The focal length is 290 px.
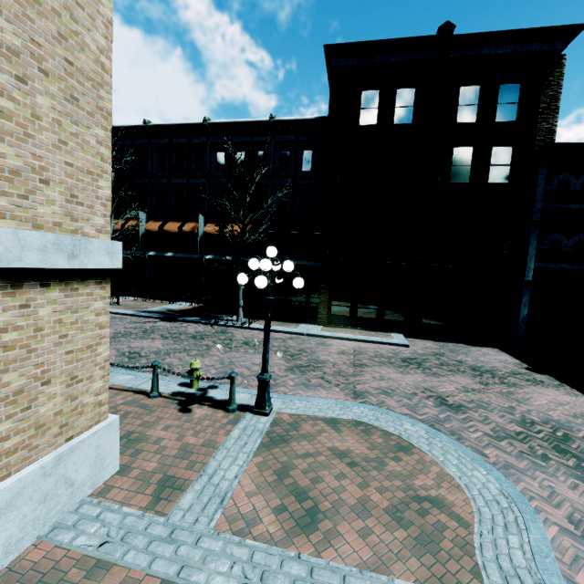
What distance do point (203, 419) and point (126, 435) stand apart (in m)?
1.43

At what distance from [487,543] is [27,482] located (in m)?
5.53

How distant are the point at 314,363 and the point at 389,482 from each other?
5963 millimetres

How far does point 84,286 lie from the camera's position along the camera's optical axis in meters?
3.84

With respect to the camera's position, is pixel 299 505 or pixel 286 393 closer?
pixel 299 505

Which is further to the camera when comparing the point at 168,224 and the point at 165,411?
the point at 168,224

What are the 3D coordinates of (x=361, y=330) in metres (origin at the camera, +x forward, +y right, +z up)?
(16.36, 3.91, -2.17)

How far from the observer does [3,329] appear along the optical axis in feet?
9.77

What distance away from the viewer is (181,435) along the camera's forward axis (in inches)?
218

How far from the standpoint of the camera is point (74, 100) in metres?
3.51

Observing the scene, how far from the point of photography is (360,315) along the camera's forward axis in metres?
16.8

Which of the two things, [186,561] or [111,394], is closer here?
[186,561]

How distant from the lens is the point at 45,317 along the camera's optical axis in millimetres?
3377

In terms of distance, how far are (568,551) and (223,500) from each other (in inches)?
180

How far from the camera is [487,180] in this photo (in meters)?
14.9

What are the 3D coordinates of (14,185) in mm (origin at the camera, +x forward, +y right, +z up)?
(2969, -2825, 1081)

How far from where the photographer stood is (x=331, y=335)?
47.9 ft

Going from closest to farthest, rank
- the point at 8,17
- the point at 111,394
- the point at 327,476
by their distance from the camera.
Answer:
the point at 8,17 → the point at 327,476 → the point at 111,394

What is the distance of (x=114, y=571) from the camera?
122 inches

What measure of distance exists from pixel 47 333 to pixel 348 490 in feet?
15.1

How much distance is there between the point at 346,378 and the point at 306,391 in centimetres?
178

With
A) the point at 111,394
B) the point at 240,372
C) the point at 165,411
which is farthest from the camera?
the point at 240,372

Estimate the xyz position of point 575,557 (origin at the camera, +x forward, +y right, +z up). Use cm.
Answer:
(371, 360, -338)
